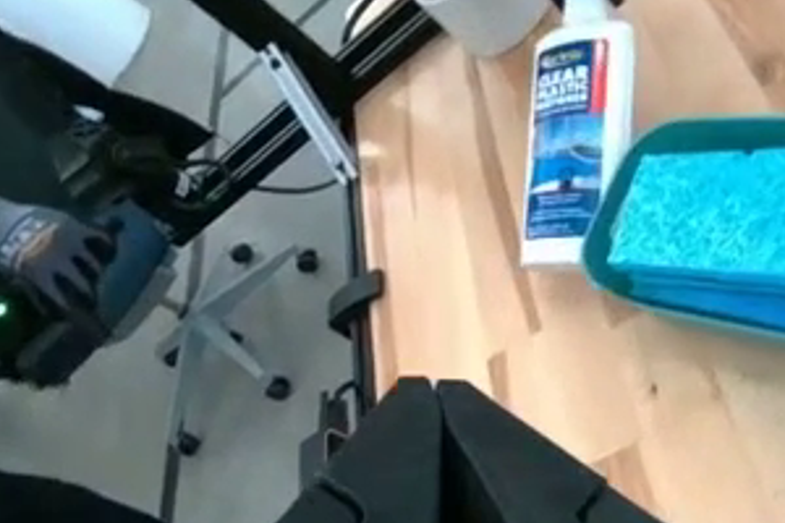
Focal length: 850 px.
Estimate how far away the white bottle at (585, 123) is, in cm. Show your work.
True span ≈ 6.0 cm
Edges: (531, 120), (631, 127)
Apparent span = sqrt((631 - 531)^2 + (127 - 120)^2) = 100 px
Depth = focal length * true span / apparent span = 850 * 6.0 / 100 = 51.0 cm
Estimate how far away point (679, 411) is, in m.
0.442
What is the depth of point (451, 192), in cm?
67.6
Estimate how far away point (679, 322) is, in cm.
46.9
